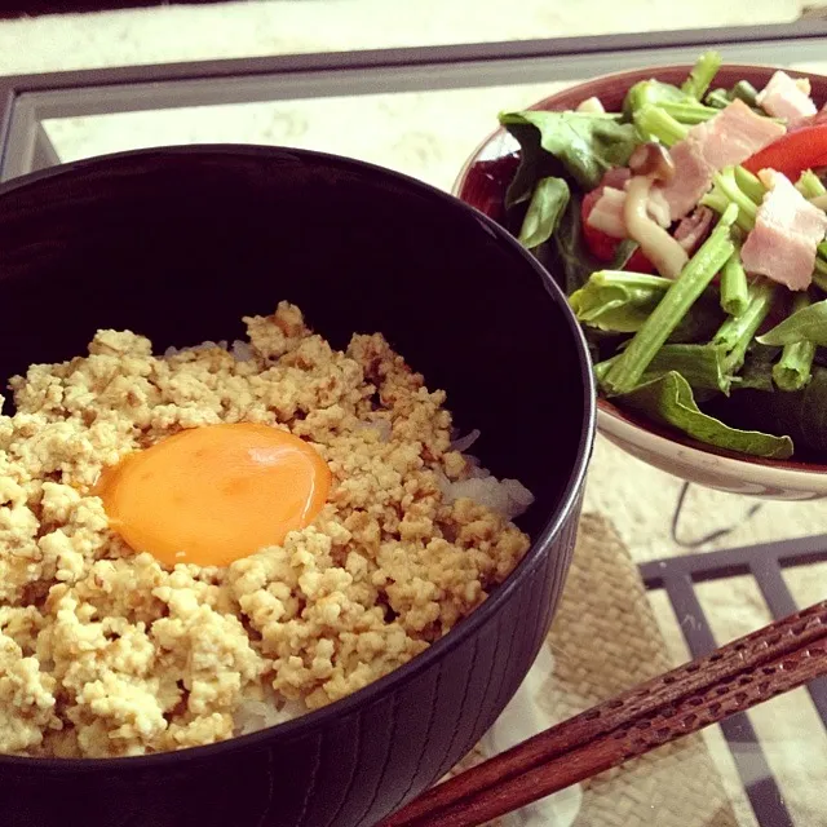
### Tell me how far it is between the sliced ham @ <715, 153> and the lettuce leaf @ <697, 423>.
approx 8.1 centimetres

### Tell me how far it is between the raw egg yolk @ <215, 492> and the green leafy vegetable @ <672, 308>.
approx 11.8 centimetres

### Please estimate the real-world length of the raw egg yolk, taking its longest visible dimension.
I make the raw egg yolk about 4.2 centimetres.

### Range to the sliced ham @ <715, 153>?
Around 35.5 centimetres.

